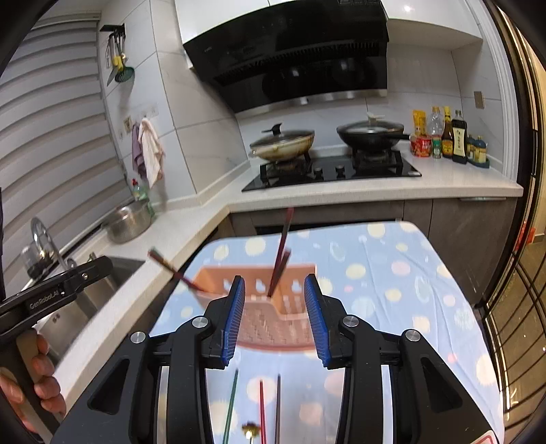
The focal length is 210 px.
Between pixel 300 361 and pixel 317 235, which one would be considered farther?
pixel 317 235

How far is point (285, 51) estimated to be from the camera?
66.3 cm

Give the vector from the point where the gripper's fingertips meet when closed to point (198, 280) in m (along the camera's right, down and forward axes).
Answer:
(-0.123, 0.045, 0.186)

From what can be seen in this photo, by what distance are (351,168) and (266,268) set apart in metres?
0.722

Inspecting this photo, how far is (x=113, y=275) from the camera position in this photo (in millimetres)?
666

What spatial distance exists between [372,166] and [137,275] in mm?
961

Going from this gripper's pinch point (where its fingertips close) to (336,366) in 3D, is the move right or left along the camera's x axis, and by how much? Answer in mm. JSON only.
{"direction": "right", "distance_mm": 22}

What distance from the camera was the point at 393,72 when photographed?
79.0cm

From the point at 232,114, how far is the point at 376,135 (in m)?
0.870

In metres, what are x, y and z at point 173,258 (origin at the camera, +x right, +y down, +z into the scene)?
(-0.290, 0.083, 0.556)

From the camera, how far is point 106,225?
70.8cm

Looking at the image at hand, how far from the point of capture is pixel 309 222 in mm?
787

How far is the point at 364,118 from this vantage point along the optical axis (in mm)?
999

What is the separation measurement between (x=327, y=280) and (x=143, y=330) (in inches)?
18.85

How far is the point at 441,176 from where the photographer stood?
0.618 metres

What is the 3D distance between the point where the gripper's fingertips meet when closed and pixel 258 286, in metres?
0.211

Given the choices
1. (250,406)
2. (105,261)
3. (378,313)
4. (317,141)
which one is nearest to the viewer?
(105,261)

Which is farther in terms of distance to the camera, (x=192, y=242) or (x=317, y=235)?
(x=192, y=242)

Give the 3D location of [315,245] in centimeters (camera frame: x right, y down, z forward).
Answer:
(10.9, 4.2, 55.0)

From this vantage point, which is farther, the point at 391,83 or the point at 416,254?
the point at 391,83

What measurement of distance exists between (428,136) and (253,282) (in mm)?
1132

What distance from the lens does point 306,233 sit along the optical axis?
0.579m

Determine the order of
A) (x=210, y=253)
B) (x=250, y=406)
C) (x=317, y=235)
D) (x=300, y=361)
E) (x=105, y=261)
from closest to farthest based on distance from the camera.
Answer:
(x=105, y=261) < (x=250, y=406) < (x=300, y=361) < (x=317, y=235) < (x=210, y=253)

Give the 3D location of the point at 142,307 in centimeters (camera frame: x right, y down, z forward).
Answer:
(-33.2, 19.5, 43.0)

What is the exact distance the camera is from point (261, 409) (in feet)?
0.753

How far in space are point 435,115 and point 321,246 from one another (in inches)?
40.81

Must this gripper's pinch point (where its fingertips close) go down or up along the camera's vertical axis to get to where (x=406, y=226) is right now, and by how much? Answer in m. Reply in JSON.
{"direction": "up", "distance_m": 0.044}
